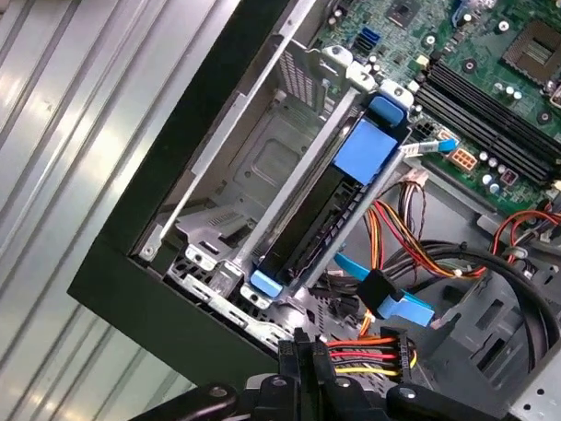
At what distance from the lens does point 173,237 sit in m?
0.181

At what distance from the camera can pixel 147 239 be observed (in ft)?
0.603

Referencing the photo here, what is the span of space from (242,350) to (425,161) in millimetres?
232

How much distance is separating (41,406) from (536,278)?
0.499m

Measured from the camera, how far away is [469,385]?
0.873ft

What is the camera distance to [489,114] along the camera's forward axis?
300 mm

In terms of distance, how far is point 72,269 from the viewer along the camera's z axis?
376 mm

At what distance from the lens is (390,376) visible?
16.3 cm

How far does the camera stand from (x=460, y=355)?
0.295 meters

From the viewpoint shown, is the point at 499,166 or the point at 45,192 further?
the point at 45,192

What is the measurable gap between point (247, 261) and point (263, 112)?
18.1cm

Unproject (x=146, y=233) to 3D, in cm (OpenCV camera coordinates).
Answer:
(-6.7, 1.2, 18.1)

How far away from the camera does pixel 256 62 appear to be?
170 mm

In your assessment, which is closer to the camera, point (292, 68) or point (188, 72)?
point (292, 68)

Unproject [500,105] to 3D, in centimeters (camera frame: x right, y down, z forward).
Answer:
(18.2, -8.7, 30.1)

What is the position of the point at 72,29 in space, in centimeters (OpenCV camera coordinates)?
(-20.0, -17.3, 34.8)

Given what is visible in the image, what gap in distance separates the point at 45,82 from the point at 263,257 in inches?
12.29

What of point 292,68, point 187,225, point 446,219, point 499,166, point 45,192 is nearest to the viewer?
point 187,225

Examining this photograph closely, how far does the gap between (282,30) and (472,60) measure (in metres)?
0.211

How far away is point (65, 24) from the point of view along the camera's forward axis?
13.74 inches

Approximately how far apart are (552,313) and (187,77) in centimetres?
34.1

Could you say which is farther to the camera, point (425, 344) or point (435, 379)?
point (425, 344)

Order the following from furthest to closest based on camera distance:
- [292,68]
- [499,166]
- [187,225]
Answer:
1. [499,166]
2. [292,68]
3. [187,225]
